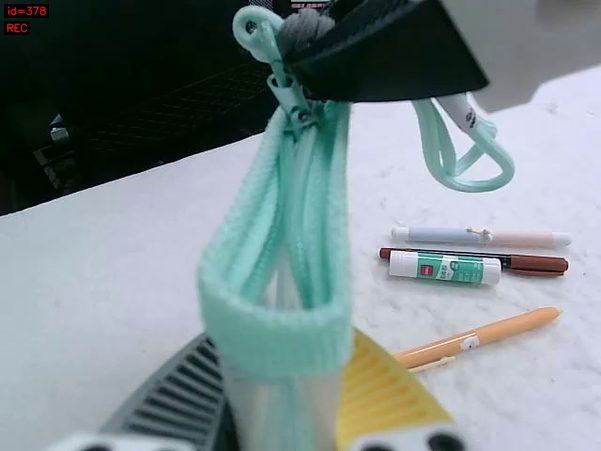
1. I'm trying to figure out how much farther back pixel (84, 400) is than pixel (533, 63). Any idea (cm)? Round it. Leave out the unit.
18
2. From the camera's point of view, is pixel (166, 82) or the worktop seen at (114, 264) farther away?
pixel (166, 82)
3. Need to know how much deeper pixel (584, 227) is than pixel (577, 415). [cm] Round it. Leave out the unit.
11
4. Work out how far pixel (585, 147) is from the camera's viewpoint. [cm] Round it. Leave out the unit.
44
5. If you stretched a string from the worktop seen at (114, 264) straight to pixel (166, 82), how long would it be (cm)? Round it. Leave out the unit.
39
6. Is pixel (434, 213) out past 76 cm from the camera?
No
